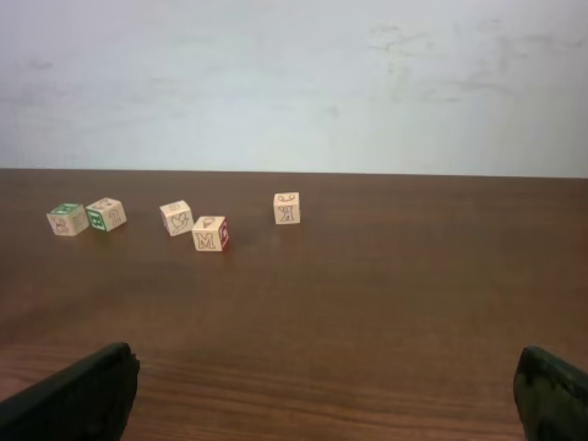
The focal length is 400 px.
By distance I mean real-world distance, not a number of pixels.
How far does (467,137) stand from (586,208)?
0.18 m

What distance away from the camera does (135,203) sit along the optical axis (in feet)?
1.91

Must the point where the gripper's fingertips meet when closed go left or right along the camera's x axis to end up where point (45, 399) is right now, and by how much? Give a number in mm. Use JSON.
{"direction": "left", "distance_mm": 48}

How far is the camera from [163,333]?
0.35 meters

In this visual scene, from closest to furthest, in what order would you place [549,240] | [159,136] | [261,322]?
[261,322] < [549,240] < [159,136]

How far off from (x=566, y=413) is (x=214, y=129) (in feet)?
2.02

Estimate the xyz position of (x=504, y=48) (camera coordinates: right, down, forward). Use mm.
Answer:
(273, -224, 494)

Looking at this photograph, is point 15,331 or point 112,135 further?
point 112,135

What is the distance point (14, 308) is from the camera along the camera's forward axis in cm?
39.8

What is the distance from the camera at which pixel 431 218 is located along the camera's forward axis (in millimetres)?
485

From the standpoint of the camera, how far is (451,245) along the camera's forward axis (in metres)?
0.43

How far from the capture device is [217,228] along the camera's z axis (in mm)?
443

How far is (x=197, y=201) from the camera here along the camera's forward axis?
57.6 centimetres

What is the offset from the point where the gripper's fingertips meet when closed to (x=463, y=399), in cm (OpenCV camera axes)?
(11.1, 9.0, 17.2)

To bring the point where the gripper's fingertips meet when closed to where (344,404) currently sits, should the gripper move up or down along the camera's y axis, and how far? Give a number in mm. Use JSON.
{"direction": "down", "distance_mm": 93}

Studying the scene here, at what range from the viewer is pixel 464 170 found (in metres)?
0.58

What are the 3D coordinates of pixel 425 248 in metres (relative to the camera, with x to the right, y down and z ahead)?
(0.146, 0.031, 0.430)

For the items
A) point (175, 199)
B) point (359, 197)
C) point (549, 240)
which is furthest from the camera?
point (175, 199)

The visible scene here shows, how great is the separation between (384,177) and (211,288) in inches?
12.89

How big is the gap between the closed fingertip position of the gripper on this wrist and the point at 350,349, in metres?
0.23

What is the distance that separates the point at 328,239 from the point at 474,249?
162mm

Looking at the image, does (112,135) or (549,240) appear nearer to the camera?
(549,240)

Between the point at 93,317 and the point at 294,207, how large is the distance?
0.24 meters

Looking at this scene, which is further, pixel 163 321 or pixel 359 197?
pixel 359 197

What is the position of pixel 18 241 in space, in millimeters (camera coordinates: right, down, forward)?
(-336, 26, 511)

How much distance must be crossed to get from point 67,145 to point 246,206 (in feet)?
1.23

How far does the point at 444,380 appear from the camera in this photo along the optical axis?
0.927 feet
